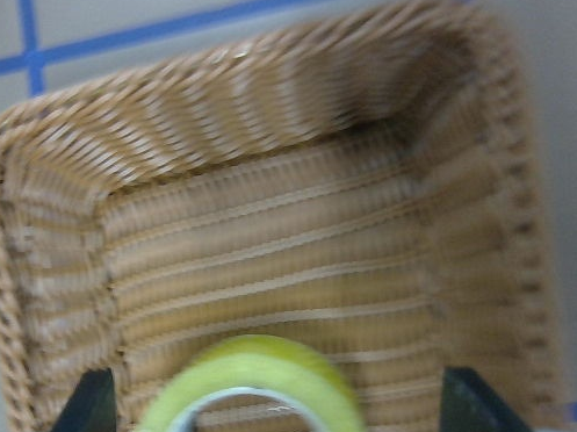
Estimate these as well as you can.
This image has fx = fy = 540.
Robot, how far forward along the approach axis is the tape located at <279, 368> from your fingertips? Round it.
9 cm
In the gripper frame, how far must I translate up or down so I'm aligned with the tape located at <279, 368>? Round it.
3 cm down
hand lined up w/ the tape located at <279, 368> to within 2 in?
yes
